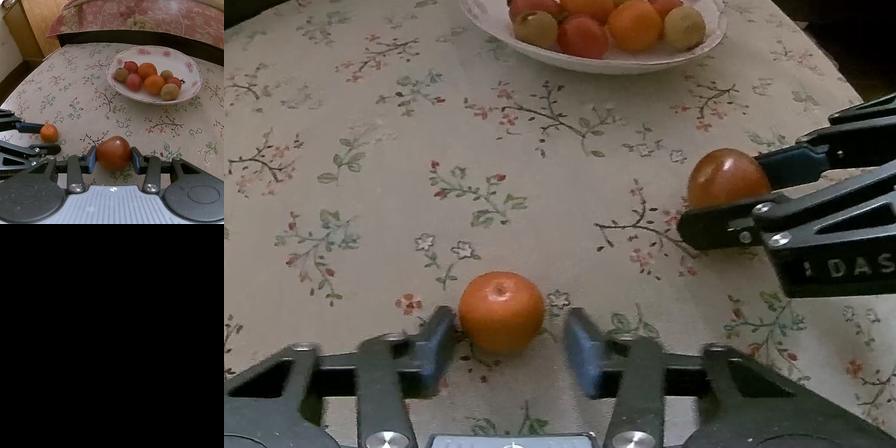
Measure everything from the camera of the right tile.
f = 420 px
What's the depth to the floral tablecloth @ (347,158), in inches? It's about 8.5 inches away.
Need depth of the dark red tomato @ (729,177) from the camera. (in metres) It's roughly 0.163 metres from the lens.
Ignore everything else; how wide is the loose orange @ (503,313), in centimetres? Around 3.2 centimetres across.
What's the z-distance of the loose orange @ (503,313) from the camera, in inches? 5.7 inches.
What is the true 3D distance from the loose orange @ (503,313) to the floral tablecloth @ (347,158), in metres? About 0.132 metres.
